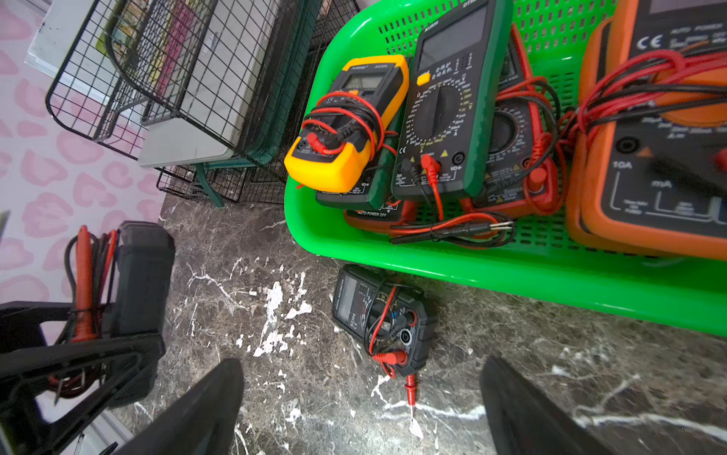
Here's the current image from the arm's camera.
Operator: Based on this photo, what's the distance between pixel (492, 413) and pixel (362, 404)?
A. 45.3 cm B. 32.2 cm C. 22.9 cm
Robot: C
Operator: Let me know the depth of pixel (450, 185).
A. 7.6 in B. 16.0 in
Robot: A
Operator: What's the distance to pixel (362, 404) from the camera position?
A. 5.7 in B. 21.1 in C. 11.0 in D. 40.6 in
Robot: C
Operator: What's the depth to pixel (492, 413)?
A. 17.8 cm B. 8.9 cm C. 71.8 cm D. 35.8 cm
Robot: B
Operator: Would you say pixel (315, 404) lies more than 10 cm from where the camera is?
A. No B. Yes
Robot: B
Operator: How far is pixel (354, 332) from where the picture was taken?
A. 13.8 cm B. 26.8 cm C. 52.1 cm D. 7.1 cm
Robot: B
